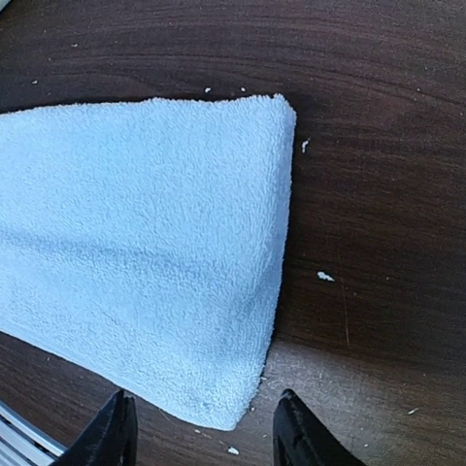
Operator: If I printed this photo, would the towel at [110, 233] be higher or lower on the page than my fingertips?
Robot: higher
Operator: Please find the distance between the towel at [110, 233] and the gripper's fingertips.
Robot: 4.8 inches
